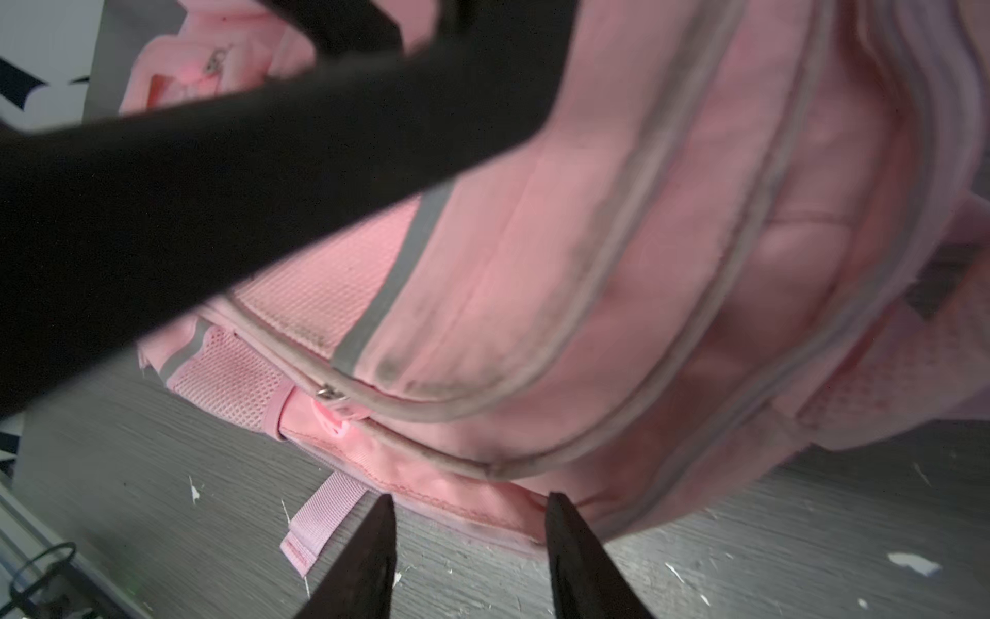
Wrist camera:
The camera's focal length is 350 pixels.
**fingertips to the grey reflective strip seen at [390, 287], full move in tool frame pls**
left 2.8 centimeters / up 4.1 centimeters / forward 4.7 centimeters

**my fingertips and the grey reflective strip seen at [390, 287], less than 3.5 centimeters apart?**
no

